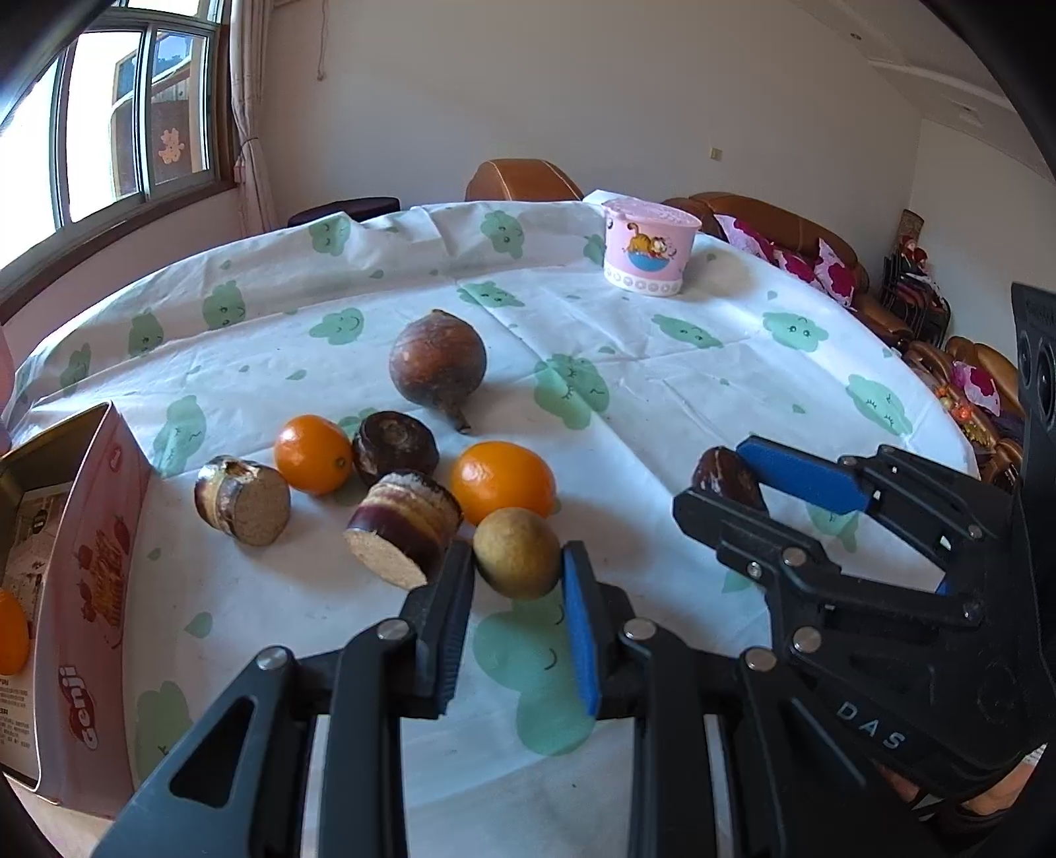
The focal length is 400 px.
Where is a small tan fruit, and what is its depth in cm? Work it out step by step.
Position in the image: (515, 543)
Edges: (516, 507), (516, 598)
Size in pixels = 598 - 507 = 91 px
Real size ≈ 2.6 cm
Distance from the camera = focal length × real size / size in pixels = 400 × 2.6 / 91 = 11.4 cm
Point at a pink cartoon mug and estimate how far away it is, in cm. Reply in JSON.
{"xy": [647, 236], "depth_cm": 32.1}
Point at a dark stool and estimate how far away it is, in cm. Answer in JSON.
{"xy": [361, 210], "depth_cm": 156.5}
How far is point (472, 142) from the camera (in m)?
1.795
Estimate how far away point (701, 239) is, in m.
0.395
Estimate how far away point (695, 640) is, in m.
0.121
